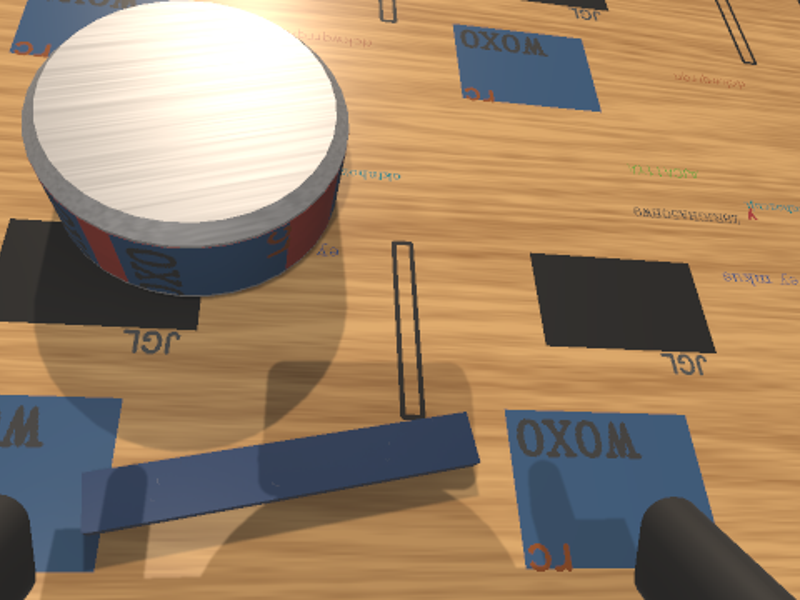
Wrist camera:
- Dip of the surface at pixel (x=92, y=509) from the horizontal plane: 0°
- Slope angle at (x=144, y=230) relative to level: 45°
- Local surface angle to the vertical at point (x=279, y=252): 0°
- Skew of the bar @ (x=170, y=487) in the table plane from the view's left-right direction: 13°
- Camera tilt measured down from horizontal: 61°
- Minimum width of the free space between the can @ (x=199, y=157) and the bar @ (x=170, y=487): 43 mm
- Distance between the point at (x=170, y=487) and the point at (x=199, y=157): 80 mm
